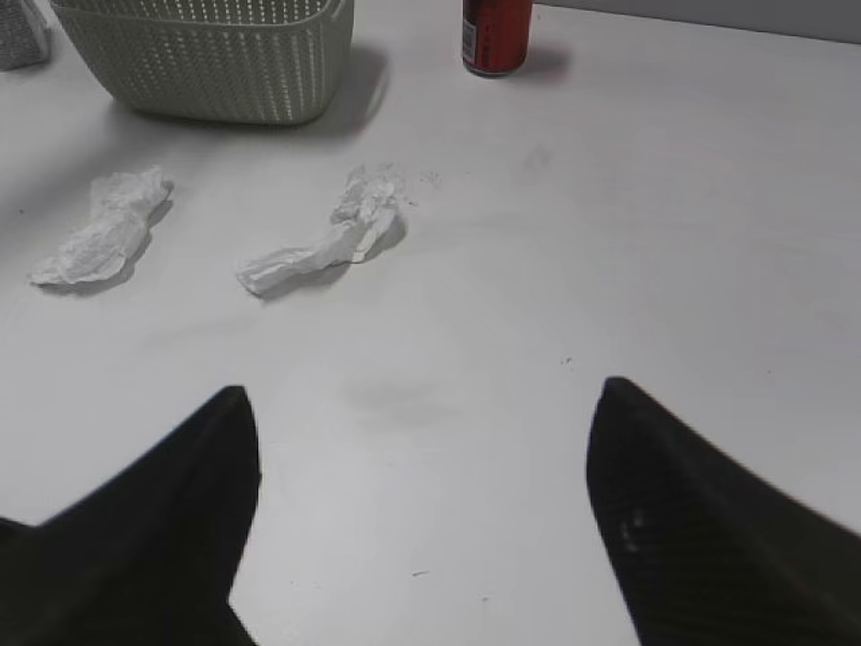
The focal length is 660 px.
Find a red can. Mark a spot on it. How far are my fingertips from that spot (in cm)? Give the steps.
Where the fingertips would meet: at (427, 436), depth ≈ 12.1 cm
Red can: at (497, 32), depth ≈ 53.2 cm
Ahead = object depth - fingertip depth = 53.2 - 12.1 = 41.1 cm
Right of the fingertips ≈ 5.2 cm
Down from the fingertips ≈ -23.8 cm
Total distance = √(ahead² + right² + down²) = √(41.1² + 5.2² + (-23.8)²) = 47.8 cm
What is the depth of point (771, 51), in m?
0.584
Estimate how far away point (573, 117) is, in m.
0.528
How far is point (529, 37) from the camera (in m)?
0.602
